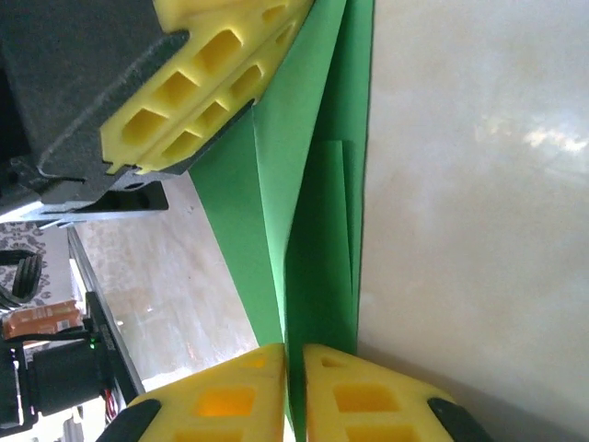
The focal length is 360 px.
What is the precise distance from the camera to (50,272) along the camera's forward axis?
608 mm

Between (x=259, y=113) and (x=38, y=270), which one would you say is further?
(x=38, y=270)

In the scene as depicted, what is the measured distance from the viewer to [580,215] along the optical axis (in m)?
0.050

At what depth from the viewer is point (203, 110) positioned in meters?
0.086

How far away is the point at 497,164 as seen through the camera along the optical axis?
2.28 inches

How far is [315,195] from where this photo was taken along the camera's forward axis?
0.291ft

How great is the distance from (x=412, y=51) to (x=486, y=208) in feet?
0.106

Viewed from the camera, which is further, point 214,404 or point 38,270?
point 38,270

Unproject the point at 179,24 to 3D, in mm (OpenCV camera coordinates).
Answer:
(-19, -34, 60)

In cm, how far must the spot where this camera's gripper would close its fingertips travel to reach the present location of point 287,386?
0.7

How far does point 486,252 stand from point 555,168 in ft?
0.055

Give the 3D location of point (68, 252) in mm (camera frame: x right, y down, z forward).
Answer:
(-387, 48, 614)

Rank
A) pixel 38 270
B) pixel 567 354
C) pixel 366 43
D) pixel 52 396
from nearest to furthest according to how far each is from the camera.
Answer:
pixel 567 354 → pixel 366 43 → pixel 38 270 → pixel 52 396

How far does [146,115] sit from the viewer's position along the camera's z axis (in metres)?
0.076

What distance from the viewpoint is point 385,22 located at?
0.235 feet

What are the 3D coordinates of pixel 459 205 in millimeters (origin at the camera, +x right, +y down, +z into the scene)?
(29, -3, 64)

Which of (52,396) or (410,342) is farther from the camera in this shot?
(52,396)

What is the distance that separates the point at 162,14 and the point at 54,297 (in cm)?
71.3

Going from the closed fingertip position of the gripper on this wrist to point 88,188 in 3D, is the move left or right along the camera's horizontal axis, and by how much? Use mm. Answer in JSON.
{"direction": "left", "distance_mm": 46}

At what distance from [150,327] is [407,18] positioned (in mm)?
240

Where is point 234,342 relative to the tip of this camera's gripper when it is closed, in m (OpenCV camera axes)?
(-0.025, 0.011, 0.050)

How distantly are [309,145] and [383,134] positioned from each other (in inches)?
0.78

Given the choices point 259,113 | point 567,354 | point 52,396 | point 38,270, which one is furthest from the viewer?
point 52,396

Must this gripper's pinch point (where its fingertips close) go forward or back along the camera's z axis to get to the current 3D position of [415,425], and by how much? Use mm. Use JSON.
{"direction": "back", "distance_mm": 36}

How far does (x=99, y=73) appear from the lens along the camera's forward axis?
0.061 m

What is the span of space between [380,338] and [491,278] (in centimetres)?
3.1

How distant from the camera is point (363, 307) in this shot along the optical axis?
0.085m
